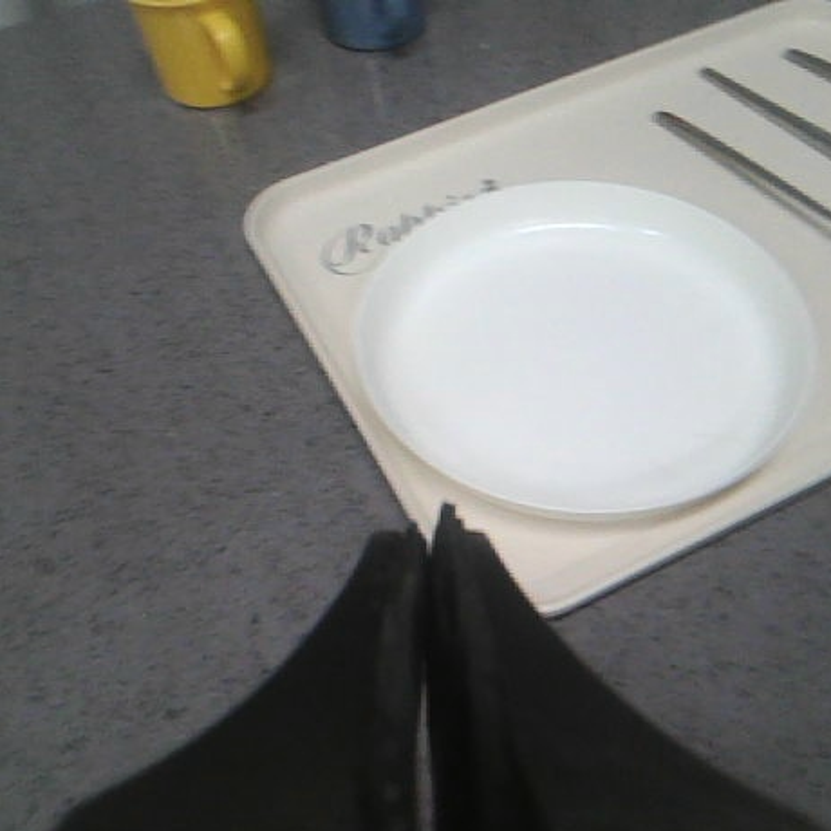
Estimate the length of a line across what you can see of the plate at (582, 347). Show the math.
True size ~ 18.4 cm
Edges: (356, 349), (813, 349)
Size in the image = 813 - 356 = 457 px
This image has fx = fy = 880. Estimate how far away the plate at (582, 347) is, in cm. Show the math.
Depth = focal length * true size / size in the image = 880 * 18.4 / 457 = 35.4 cm
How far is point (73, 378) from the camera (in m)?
0.398
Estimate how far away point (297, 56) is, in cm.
55.7
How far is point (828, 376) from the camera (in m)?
0.361
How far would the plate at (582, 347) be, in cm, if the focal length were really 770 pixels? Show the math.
Depth = focal length * true size / size in the image = 770 * 18.4 / 457 = 31.0 cm
